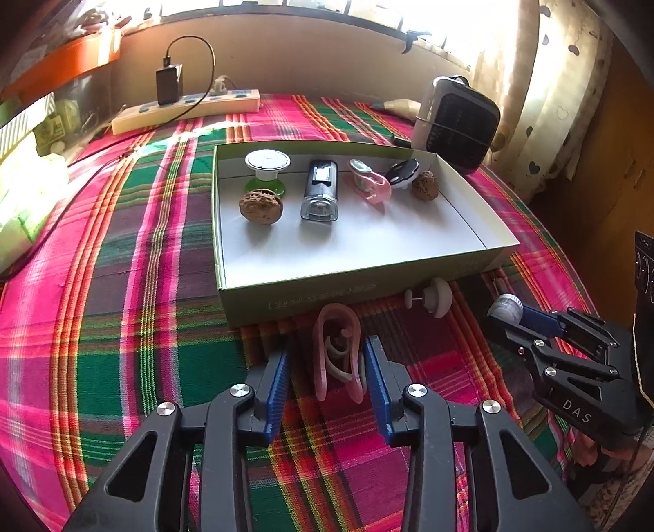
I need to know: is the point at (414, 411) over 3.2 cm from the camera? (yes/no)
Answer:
yes
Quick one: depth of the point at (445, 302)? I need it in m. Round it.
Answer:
0.14 m
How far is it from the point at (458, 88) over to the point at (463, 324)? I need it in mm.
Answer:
290 mm
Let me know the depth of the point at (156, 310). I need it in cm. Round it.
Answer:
12 cm
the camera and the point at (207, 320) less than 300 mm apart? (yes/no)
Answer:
yes
